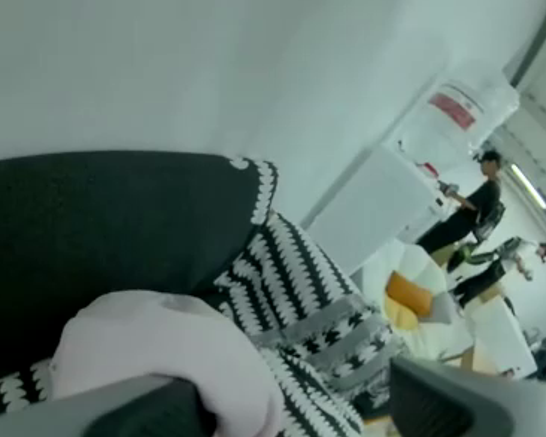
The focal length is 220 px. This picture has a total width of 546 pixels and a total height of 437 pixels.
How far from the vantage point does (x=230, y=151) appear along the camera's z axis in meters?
0.478

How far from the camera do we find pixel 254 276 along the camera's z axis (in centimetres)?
55.2

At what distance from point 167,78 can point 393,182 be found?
76.5cm

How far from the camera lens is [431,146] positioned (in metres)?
0.729

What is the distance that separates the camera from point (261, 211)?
0.506 metres

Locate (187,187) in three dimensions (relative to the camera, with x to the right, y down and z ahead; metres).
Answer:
(-0.152, -0.058, 0.396)

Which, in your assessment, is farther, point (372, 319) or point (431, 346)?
point (431, 346)

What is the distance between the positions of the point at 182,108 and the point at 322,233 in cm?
78.2

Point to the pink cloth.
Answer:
(167, 339)

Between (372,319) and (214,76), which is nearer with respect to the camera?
(214,76)

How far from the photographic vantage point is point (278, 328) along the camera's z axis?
0.507 m

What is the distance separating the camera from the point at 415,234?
1.789 meters

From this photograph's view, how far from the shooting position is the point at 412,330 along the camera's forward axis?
1.227 metres

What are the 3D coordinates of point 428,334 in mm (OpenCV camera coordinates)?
(1136, 821, 1267)

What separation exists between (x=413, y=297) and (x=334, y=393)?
4.166 feet

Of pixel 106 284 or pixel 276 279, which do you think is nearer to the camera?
pixel 106 284

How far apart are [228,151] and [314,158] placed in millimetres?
311

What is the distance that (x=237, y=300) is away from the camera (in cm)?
54.6
